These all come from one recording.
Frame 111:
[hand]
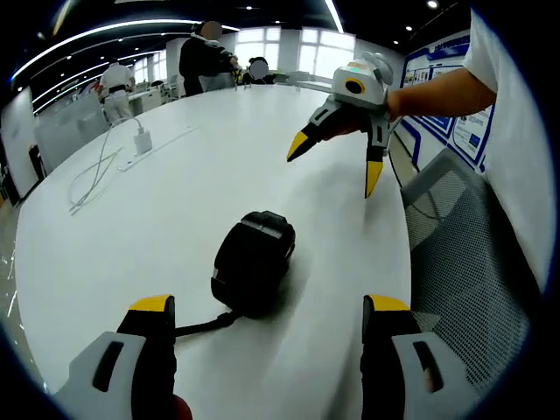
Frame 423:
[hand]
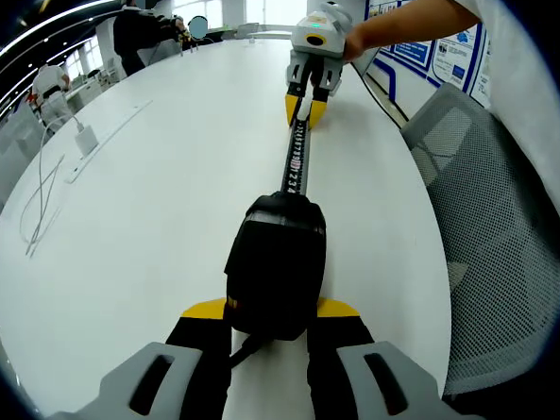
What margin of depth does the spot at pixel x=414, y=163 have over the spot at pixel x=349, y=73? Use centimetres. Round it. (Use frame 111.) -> It's 225 cm farther away.
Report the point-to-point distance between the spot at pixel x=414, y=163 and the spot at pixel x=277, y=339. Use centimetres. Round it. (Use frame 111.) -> Somewhere around 342 cm.
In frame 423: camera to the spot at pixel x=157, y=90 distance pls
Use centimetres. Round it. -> Depth: 45 cm.
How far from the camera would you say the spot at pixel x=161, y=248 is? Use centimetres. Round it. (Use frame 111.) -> The spot at pixel x=161, y=248 sits about 20 cm away.
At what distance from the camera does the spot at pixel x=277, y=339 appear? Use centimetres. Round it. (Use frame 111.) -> Maybe 14 cm.
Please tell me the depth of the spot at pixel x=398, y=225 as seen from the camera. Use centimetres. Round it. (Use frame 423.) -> Roughly 20 cm.
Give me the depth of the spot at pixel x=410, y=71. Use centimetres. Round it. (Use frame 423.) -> 171 cm, roughly.
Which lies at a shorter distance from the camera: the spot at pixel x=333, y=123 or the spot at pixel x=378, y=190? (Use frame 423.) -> The spot at pixel x=378, y=190 is nearer the lens.
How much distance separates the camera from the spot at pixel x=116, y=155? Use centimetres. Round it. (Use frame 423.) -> About 25 cm from the camera.
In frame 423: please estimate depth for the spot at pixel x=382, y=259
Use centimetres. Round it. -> About 17 cm.
